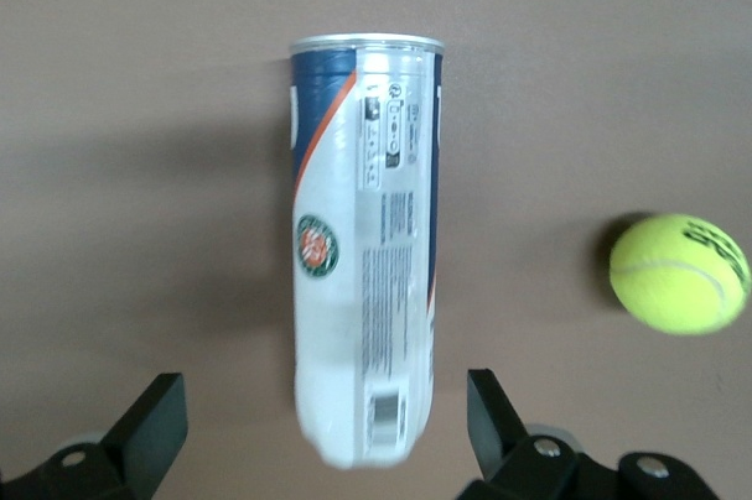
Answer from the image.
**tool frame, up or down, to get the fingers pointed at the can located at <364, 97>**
You'd move up.

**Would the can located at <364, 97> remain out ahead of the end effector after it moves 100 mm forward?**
no

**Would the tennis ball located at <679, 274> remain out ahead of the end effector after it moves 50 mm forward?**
yes

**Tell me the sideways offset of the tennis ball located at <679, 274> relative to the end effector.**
Just about 18.1 cm to the right.

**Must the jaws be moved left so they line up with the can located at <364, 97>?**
no

